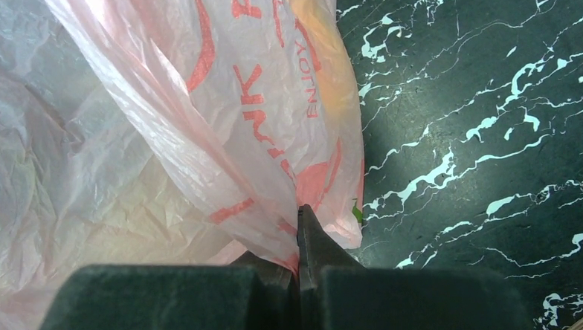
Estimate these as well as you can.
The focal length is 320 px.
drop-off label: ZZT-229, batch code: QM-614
Which of the point at (110, 285) or the point at (449, 174) is the shorter distance from the camera?
point at (110, 285)
Which one is more distant from the lens: the point at (18, 140) or the point at (435, 142)?
point at (435, 142)
depth from camera for the marbled black counter at (491, 99)
In inches, please. Digits only.
10.8
Compute the norm of the vector from the marbled black counter at (491, 99) to the point at (18, 140). In inches, please. Digits only.
14.9
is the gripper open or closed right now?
closed, pinching some plastic
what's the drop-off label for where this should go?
the drop-off label is ZZT-229.
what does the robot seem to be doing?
gripping or lifting part of a plastic bag
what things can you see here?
plastic bag with red print, dark marbled surface, gripper
